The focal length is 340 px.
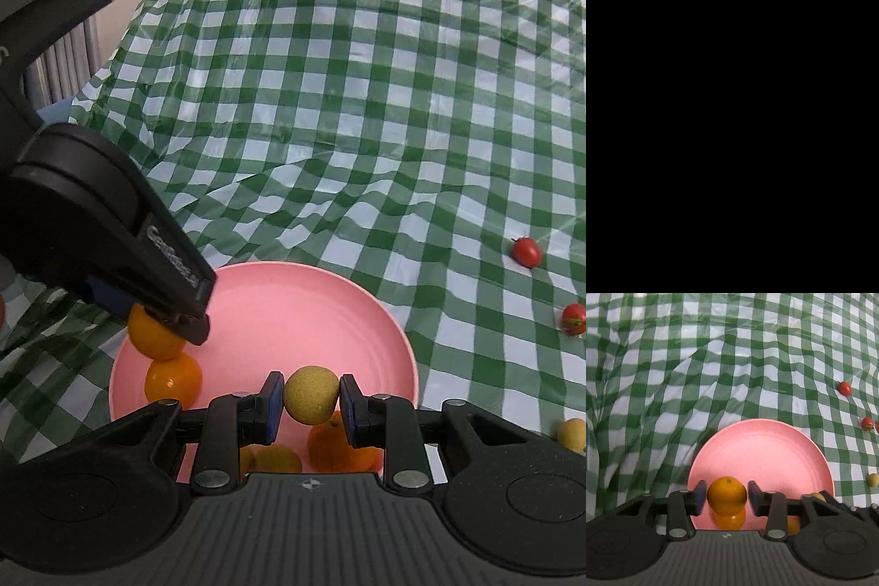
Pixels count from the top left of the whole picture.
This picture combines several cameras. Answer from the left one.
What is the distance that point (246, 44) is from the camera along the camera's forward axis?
409mm

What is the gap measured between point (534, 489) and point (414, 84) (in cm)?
49.2

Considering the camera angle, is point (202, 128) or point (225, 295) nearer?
point (225, 295)

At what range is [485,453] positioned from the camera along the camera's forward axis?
57 millimetres

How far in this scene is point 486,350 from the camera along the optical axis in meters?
0.23

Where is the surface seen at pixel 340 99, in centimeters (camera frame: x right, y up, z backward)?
(6.3, 27.5, -41.6)

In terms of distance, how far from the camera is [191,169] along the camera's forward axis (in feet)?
1.40

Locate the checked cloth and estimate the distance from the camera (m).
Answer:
(361,135), 0.426 m

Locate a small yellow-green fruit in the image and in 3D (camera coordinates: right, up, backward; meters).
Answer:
(311, 401), at (0.007, -0.042, -0.125)

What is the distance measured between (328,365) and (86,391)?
7.19 inches

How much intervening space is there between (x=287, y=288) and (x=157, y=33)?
0.49 metres

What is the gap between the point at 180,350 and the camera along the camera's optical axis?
190 mm

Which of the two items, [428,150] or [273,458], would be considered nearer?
[273,458]

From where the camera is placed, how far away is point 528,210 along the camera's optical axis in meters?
0.33

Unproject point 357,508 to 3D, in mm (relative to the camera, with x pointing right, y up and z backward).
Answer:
(11, -37, -48)

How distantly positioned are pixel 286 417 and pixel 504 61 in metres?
0.53

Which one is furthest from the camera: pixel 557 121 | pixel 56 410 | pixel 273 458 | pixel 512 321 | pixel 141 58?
pixel 141 58

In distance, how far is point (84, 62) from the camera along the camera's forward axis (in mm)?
643

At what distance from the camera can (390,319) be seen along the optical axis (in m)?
0.23
